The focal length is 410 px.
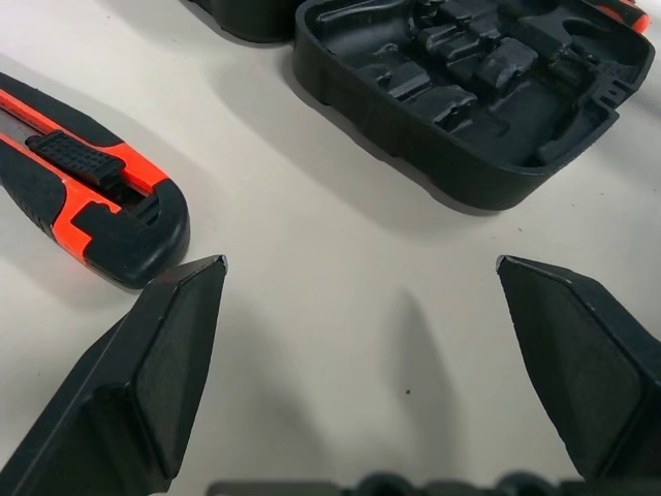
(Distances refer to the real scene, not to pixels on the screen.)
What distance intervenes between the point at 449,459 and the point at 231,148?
0.127 m

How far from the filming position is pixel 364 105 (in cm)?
16.0

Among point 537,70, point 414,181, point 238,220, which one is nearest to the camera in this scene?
point 238,220

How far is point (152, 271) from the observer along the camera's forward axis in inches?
4.49

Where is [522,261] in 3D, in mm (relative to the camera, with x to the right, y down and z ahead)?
(45, 3, 95)

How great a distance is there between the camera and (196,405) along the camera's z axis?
0.264ft

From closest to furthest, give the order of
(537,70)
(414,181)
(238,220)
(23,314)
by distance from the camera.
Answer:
1. (23,314)
2. (238,220)
3. (414,181)
4. (537,70)

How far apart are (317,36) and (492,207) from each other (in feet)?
0.343

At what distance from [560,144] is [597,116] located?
0.096 feet

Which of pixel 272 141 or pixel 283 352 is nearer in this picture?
pixel 283 352

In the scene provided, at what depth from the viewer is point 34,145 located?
127mm

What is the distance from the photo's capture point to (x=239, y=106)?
0.559 ft

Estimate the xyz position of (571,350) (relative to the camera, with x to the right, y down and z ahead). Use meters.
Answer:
(0.044, 0.018, 0.074)

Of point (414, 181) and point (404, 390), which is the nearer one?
point (404, 390)

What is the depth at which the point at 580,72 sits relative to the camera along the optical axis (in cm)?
21.2

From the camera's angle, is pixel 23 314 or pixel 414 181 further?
pixel 414 181

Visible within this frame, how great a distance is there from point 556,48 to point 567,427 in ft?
0.712

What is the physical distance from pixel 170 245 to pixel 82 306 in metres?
0.030

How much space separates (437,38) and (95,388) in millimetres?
209

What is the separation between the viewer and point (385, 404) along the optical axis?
4.43 inches

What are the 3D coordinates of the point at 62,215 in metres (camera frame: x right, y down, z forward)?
(-0.076, -0.010, 0.116)

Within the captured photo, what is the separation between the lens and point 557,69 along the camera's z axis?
215 millimetres

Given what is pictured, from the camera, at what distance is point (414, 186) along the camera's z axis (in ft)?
0.542
